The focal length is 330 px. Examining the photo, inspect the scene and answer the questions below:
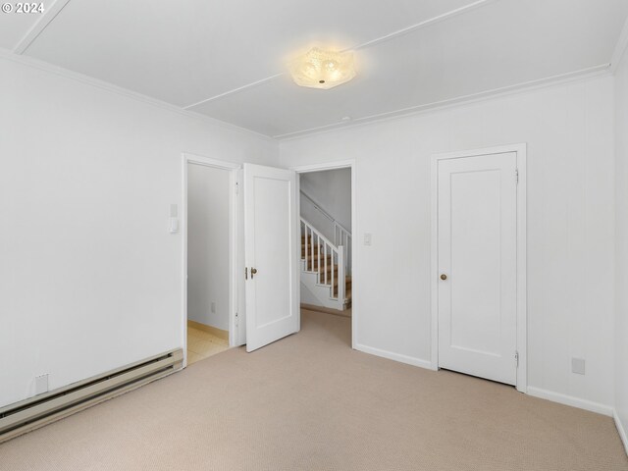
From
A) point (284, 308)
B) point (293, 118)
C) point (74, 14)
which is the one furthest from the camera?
point (284, 308)

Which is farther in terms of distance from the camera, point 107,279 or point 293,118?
point 293,118

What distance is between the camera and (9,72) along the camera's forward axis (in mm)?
2117

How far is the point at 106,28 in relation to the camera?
1.84m

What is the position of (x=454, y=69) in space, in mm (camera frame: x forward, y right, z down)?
(2311, 978, -1155)

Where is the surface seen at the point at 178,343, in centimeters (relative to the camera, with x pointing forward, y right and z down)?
(312, -128, 102)

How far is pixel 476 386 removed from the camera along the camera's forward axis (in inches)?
111

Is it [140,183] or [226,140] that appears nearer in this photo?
[140,183]

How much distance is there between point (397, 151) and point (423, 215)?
697mm

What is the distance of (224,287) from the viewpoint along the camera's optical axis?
3979 mm

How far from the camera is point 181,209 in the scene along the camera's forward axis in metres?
3.12

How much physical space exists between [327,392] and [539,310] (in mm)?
1825

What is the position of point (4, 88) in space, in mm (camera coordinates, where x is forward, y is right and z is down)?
(2098, -1952, -925)

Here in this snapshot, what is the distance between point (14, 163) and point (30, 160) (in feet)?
0.30

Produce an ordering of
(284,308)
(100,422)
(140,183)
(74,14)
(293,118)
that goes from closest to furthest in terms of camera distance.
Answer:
1. (74,14)
2. (100,422)
3. (140,183)
4. (293,118)
5. (284,308)

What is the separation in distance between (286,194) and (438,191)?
1.77 metres

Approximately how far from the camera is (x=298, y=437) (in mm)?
2154

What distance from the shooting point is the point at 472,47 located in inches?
79.7

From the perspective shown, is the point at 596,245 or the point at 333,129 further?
the point at 333,129

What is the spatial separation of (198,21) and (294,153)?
2.42m

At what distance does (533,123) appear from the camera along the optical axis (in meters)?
2.65

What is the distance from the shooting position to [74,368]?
243 cm

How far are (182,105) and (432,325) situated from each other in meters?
3.08
